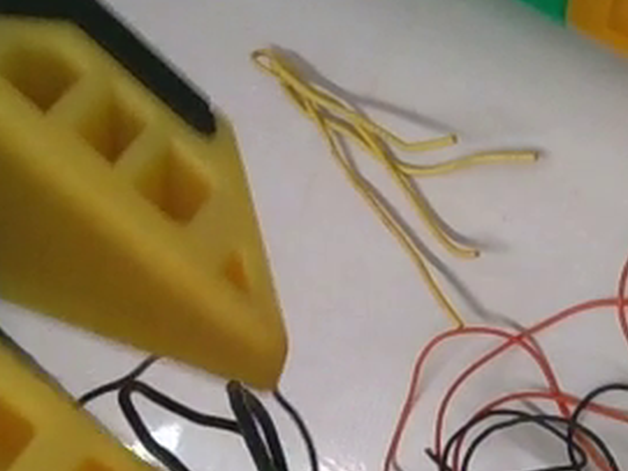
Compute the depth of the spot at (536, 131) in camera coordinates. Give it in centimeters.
Roughly 32.2 cm

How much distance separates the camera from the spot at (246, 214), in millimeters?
Roughly 135 mm

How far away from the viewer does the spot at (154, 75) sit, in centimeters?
Roughly 13.6 cm

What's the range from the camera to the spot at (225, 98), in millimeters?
Roughly 400 mm

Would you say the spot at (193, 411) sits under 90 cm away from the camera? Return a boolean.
True

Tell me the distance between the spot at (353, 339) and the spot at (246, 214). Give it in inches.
Roughly 8.6 in

